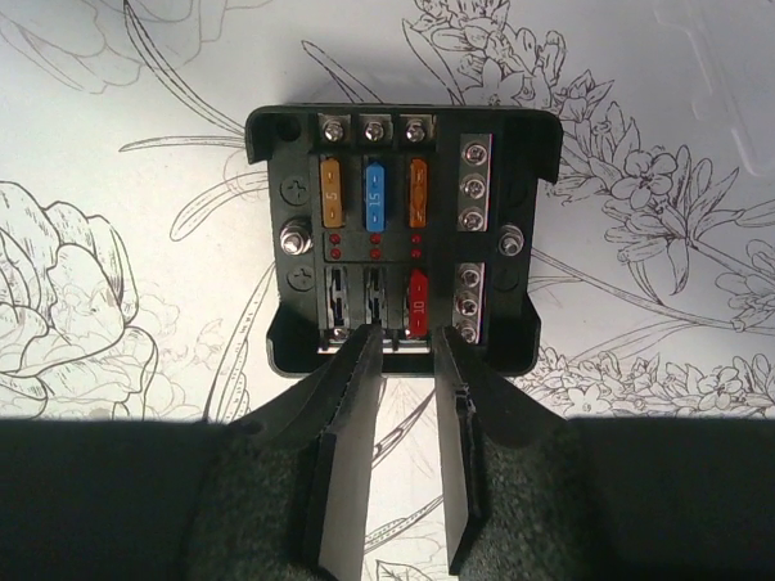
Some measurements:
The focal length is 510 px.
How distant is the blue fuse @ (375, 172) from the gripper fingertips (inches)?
1.9 in
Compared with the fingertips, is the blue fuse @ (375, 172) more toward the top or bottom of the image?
Top
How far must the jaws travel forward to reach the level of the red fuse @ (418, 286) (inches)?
0.8 in
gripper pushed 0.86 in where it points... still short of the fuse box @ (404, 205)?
Yep
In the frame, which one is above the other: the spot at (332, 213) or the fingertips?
The spot at (332, 213)
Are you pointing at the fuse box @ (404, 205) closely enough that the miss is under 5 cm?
Yep
